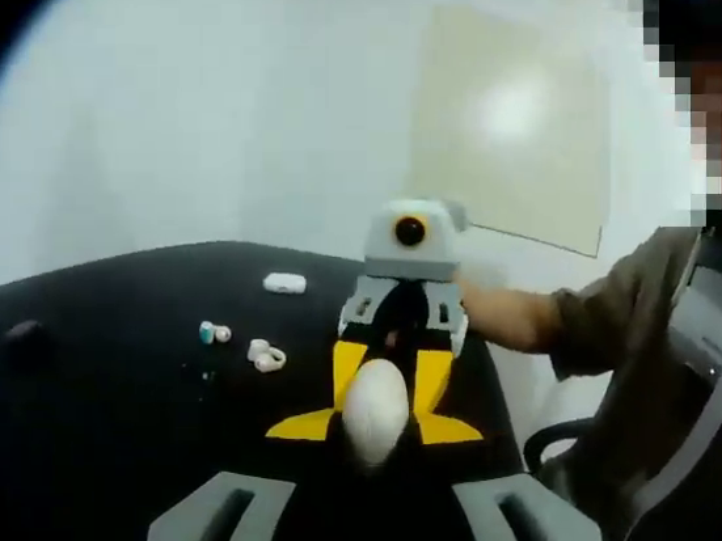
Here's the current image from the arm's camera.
deeper of the point at [269, 70] and the point at [493, 409]: the point at [269, 70]
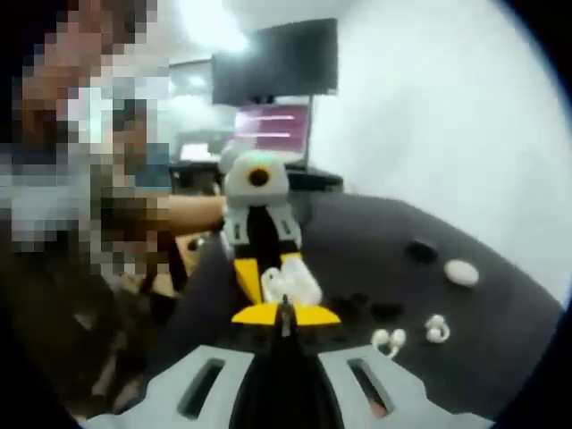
deeper of the point at [298, 113] and the point at [196, 147]: the point at [196, 147]
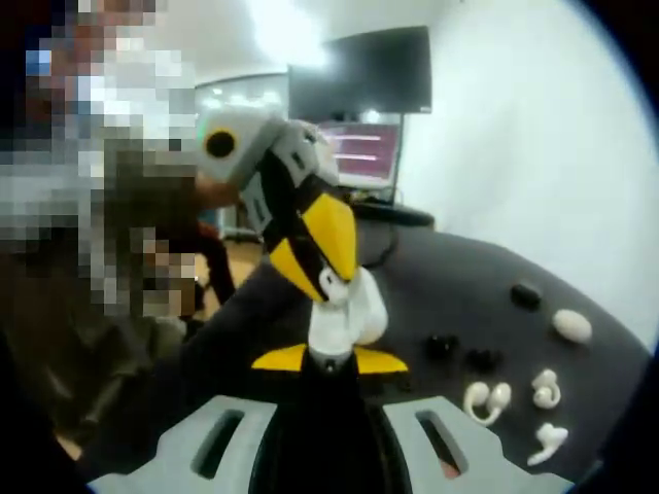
deeper of the point at [428, 309] and the point at [327, 192]: the point at [428, 309]
